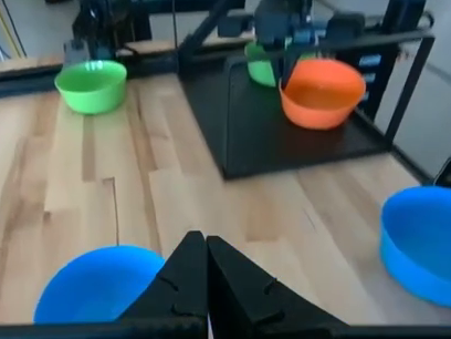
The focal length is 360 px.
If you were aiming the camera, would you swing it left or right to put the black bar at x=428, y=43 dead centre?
right
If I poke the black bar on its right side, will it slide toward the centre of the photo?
yes
